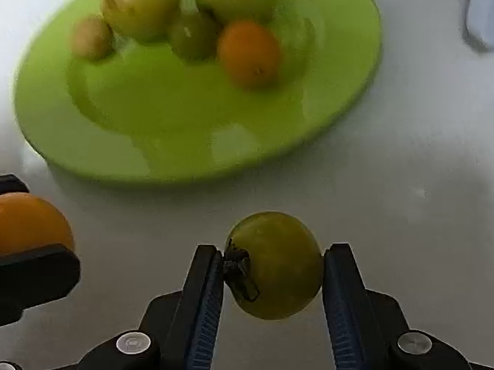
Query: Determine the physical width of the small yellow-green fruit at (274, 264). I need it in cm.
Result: roughly 2.6 cm
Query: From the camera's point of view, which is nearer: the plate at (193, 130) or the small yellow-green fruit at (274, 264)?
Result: the small yellow-green fruit
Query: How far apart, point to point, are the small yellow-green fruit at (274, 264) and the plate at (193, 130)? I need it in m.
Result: roughly 0.119 m
